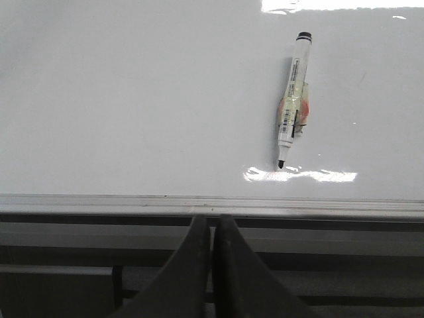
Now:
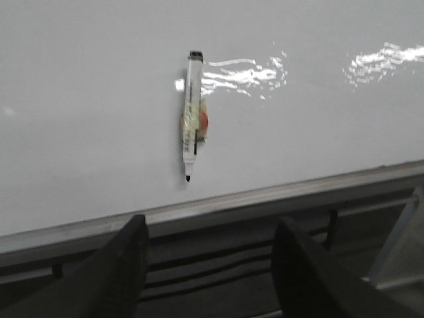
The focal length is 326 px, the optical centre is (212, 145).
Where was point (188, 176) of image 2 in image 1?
[281, 161]
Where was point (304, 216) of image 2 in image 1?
[414, 267]
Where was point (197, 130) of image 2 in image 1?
[297, 111]
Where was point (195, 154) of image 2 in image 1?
[292, 138]
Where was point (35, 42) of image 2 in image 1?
[158, 25]
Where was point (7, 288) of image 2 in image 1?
[62, 284]
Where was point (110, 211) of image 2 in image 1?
[192, 191]
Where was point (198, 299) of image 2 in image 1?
out of view
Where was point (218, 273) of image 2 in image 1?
out of view
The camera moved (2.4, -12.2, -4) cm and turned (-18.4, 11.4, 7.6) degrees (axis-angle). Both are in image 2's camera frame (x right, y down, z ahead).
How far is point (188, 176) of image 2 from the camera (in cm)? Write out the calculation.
Same point in image 1: (281, 161)
Lens distortion: small
With the camera's turn undone = (281, 161) rotated by (18.4, -11.4, -7.6) degrees = (211, 50)
Parallax in y = 50 - 176 = -126 px
Pixels from centre = 50 - 145 = -95 px
Depth = (focal length * move down - pixels from centre * move ahead) / parallax = (326 * (-12.2) - (-95) * (-4)) / (-126) = (-3977.2 - 380) / (-126) = -4357.2 / (-126) = 34.6 cm
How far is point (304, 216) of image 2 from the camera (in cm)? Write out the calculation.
Same point in image 1: (414, 267)
Lens distortion: small
With the camera's turn undone = (414, 267) rotated by (18.4, -11.4, -7.6) degrees = (331, 132)
Parallax in y = 132 - 216 = -84 px
Pixels from centre = 132 - 145 = -13 px
Depth = (focal length * move down - pixels from centre * move ahead) / parallax = (326 * (-12.2) - (-13) * (-4)) / (-84) = (-3977.2 - 52) / (-84) = -4029.2 / (-84) = 48.0 cm
